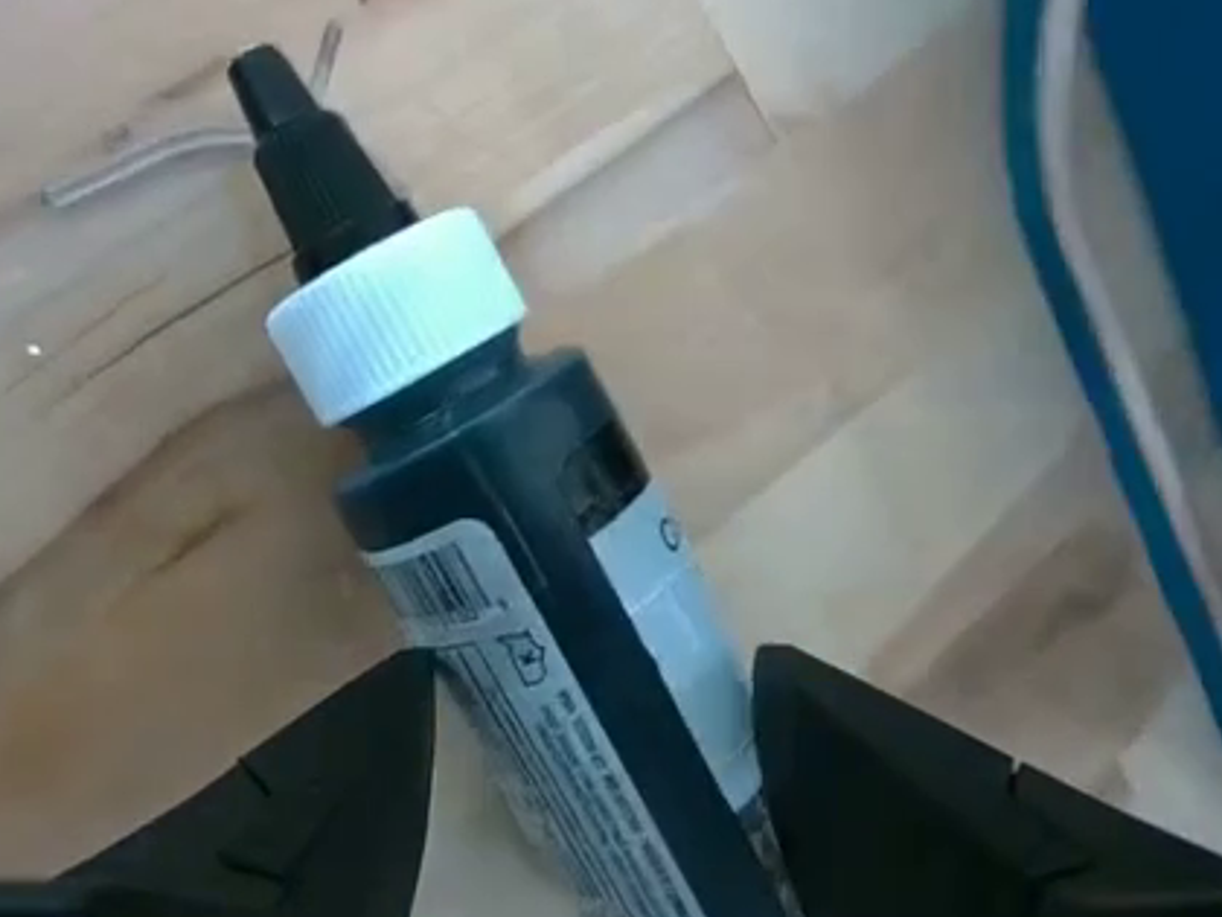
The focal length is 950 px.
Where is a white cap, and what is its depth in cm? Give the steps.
Position in the image: (420, 298)
Edges: (292, 370), (498, 255)
Size in pixels = sqrt((498 - 292)**2 + (370 - 255)**2) = 236 px
Actual size ~ 2.5 cm
Distance = focal length * actual size / size in pixels = 950 * 2.5 / 236 = 10.1 cm
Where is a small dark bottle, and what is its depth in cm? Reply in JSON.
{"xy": [501, 507], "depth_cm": 9.5}
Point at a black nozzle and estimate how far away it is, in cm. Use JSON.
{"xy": [341, 211], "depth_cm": 10.2}
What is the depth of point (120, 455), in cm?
11.7
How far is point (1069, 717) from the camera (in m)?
0.171
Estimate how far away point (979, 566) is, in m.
0.162
